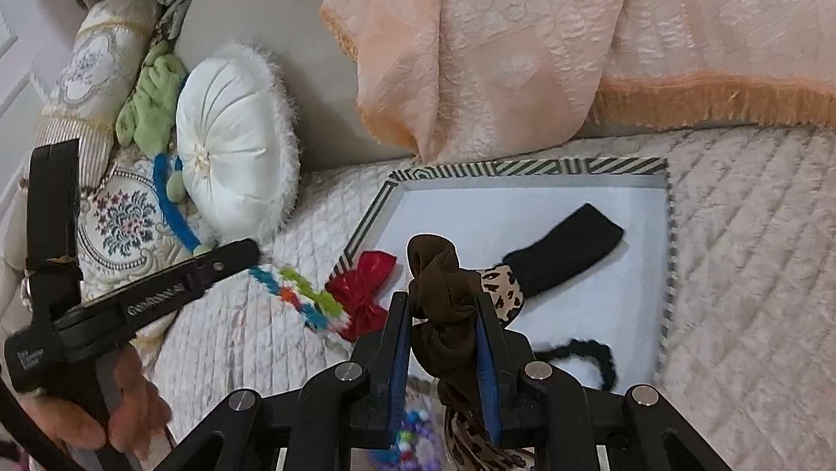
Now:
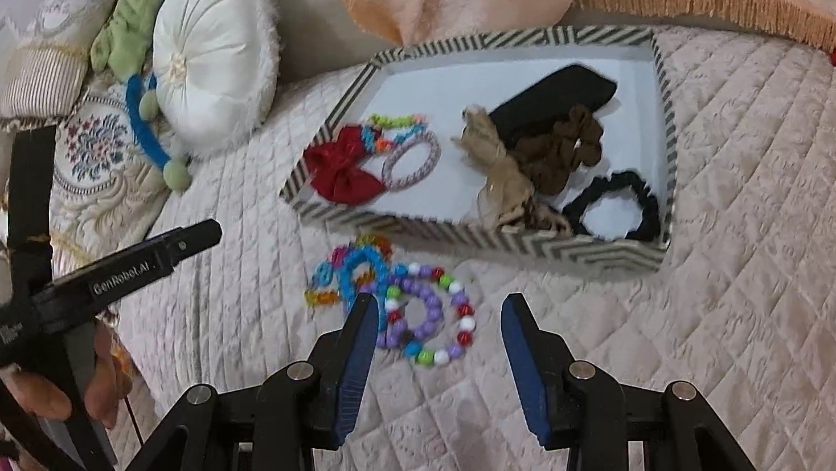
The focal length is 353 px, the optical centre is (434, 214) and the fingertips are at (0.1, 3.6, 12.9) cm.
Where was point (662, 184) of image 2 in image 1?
[654, 350]
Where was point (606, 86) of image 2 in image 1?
[613, 233]
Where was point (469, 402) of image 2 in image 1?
out of view
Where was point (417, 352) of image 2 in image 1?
out of view
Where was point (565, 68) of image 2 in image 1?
[576, 211]
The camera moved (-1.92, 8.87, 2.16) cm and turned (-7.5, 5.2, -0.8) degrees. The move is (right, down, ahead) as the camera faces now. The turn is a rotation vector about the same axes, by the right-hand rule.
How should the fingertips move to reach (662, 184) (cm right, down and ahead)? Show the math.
Match in image 1: (654, 350)
Lens distortion: too large to triangulate
Estimated depth ≈ 19.9 cm
Right of the camera ≈ 15.2 cm
Down from the camera ≈ -2.0 cm
Offset = (right, down, depth) - fingertips = (15.2, -2.0, 19.9) - (0.1, 3.6, 12.9) = (15.1, -5.6, 7.0) cm
Between the fingers? no
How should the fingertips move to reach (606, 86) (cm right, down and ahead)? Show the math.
Match in image 1: (613, 233)
Lens distortion: too large to triangulate
Estimated depth ≈ 24.8 cm
Right of the camera ≈ 14.0 cm
Down from the camera ≈ -10.4 cm
Offset = (right, down, depth) - fingertips = (14.0, -10.4, 24.8) - (0.1, 3.6, 12.9) = (13.9, -14.0, 11.9) cm
Between the fingers? no
